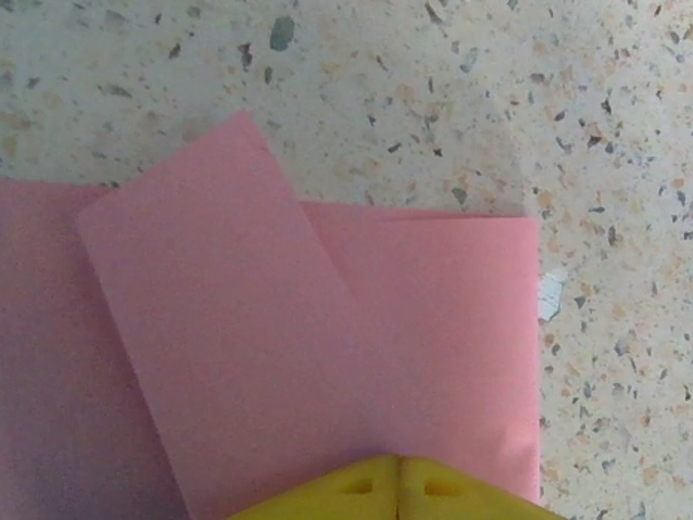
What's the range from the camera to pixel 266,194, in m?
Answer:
0.080m
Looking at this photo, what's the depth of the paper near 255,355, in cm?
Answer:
8.0cm
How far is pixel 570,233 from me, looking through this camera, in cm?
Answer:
10.7cm
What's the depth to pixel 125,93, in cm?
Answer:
8.1cm
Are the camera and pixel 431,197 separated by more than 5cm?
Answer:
Yes
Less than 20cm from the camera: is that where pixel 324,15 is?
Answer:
Yes
